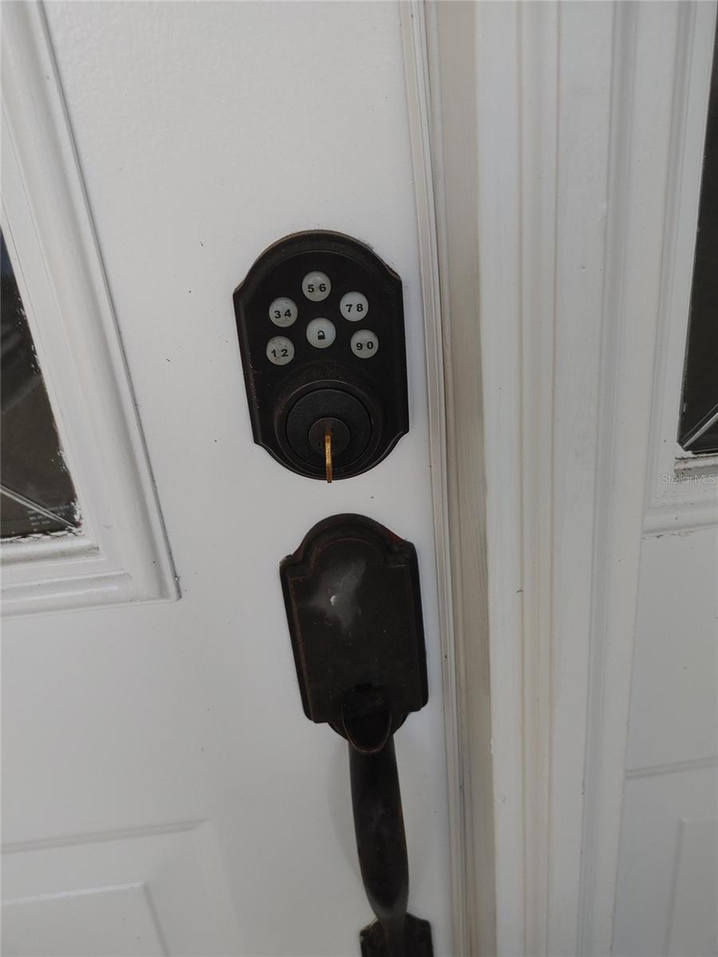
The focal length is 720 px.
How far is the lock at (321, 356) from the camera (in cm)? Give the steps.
Endpoints: (321, 230), (321, 480)
Physical size ~ 11.7 cm
Size in pixels = 480 - 230 = 250 px
Distance from the camera = focal length * physical size / size in pixels = 720 * 11.7 / 250 = 33.7 cm
